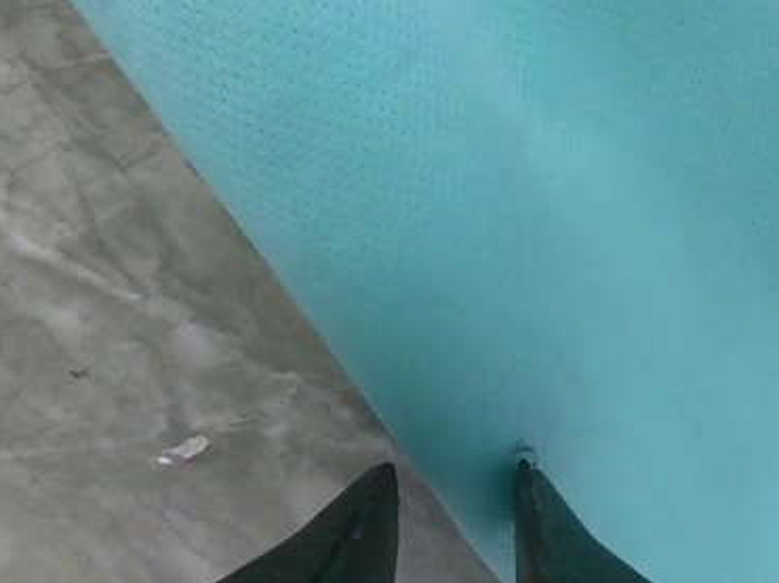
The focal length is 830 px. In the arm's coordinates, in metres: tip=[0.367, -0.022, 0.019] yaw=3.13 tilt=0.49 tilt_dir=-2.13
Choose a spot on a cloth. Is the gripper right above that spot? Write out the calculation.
Cloth: at (714, 196)
Where the gripper would land: (451, 485)
Offset right in the image ~ 0.046 m
Offset up in the image ~ 0.050 m
Image right, in the arm's axes = (cos(yaw), sin(yaw)) = (cos(3.13), sin(3.13)) = (-1.000, 0.012)
Image up, in the arm's axes = (-sin(yaw), cos(yaw)) = (-0.012, -1.000)
Move = offset right * image right + offset up * image up = 0.046 * (-1.000, 0.012) + 0.050 * (-0.012, -1.000) = (-0.047, -0.049) m
Goal = tip + move = (0.367, -0.022) + (-0.047, -0.049) = (0.320, -0.071) m
Distance to move = sqrt((-0.047)**2 + (-0.049)**2) = 0.068 m
Lined up (within 0.02 m)? 0.068 >= 0.02, so no
